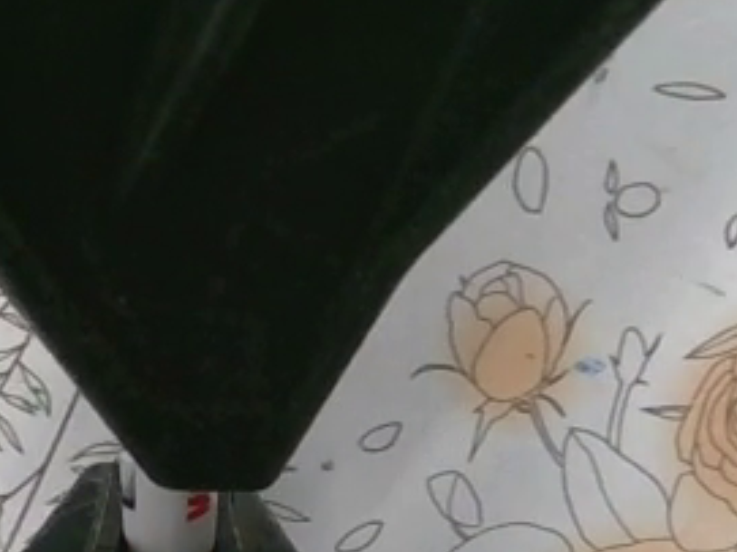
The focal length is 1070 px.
Query: the depth at point (365, 444)? (in millimeters)
Result: 149 mm
Query: Would you say point (77, 447) sits under 290 mm away from the camera?
Result: yes
Query: Point (101, 401) closer than point (308, 463)?
Result: yes
Query: Less than 100 mm from the camera: is that where point (556, 458) is?
Result: no
Query: In this picture, how far from the camera is point (436, 531)? (in millimeters)
Result: 153 mm
Query: i need the depth for point (724, 229)
(in millimeters)
Result: 148 mm
